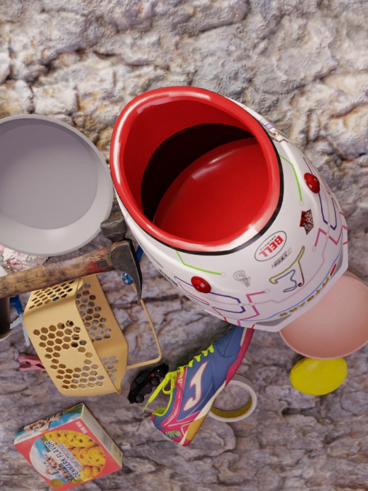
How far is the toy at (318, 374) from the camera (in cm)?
106.1
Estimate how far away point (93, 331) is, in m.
0.920
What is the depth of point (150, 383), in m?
1.071
